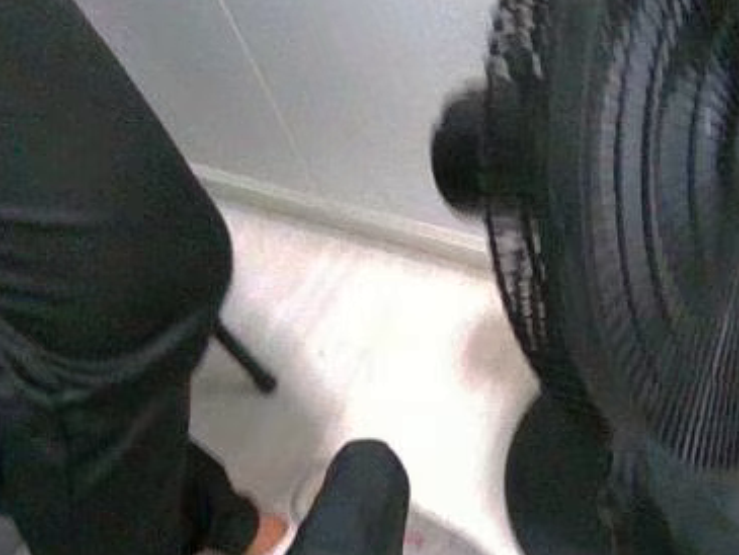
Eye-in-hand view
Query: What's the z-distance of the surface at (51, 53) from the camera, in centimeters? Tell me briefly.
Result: The distance from the camera to the surface at (51, 53) is 39.1 centimeters.
